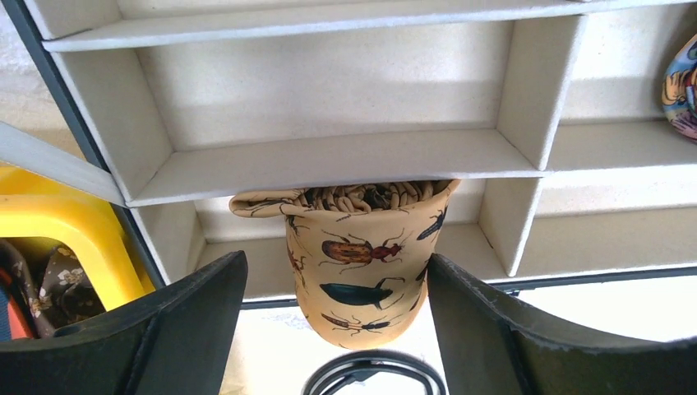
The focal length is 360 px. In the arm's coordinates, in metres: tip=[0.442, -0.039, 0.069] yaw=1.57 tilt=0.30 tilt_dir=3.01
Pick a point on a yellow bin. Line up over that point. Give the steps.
Yellow bin: pixel (52, 214)
Spot straight below the gripper: (335, 257)
Error right in the image ≈ -0.100 m
Error up in the image ≈ 0.028 m
Image right, in the arm's axes = (cos(yaw), sin(yaw)) = (cos(1.57), sin(1.57)) = (0.001, 1.000)
Image up, in the arm's axes = (-sin(yaw), cos(yaw)) = (-1.000, 0.001)
Move = error right × image right + error up × image up = -0.100 × (0.001, 1.000) + 0.028 × (-1.000, 0.001) = (-0.028, -0.100) m
New position = tip + move = (0.442, -0.039) + (-0.028, -0.100) = (0.414, -0.139) m
Length of the move = √((-0.028)² + (-0.100)²) = 0.104 m
Lined up before the move (within 0.02 m)? 0.104 ≥ 0.02, so no
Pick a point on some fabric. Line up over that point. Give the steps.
Fabric: pixel (362, 228)
Spot straight below the gripper: (335, 257)
Error right in the image ≈ 0.009 m
Error up in the image ≈ 0.030 m
Image right, in the arm's axes = (cos(yaw), sin(yaw)) = (cos(1.57), sin(1.57)) = (0.001, 1.000)
Image up, in the arm's axes = (-sin(yaw), cos(yaw)) = (-1.000, 0.001)
Move = error right × image right + error up × image up = 0.009 × (0.001, 1.000) + 0.030 × (-1.000, 0.001) = (-0.030, 0.009) m
New position = tip + move = (0.442, -0.039) + (-0.030, 0.009) = (0.412, -0.030) m
Length of the move = √((-0.030)² + 0.009²) = 0.031 m
Lined up before the move (within 0.02 m)? 0.031 ≥ 0.02, so no
